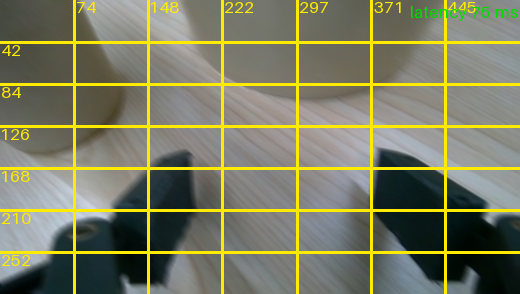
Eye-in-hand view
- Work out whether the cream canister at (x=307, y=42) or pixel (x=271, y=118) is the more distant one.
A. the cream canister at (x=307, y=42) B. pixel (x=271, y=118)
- B
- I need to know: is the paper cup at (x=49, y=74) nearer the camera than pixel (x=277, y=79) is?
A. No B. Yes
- B
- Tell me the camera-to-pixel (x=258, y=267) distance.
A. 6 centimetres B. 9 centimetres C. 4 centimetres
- B
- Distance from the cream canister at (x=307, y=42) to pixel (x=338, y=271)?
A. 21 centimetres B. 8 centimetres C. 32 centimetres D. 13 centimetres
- B
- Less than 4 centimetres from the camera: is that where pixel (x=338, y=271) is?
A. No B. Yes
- A
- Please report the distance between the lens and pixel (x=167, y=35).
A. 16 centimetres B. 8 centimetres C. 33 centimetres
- A
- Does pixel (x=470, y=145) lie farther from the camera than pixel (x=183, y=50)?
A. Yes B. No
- B
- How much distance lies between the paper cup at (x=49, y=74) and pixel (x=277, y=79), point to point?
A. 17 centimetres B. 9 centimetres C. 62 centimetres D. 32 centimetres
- B
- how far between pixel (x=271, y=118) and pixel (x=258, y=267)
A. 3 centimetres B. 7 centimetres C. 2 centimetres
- B
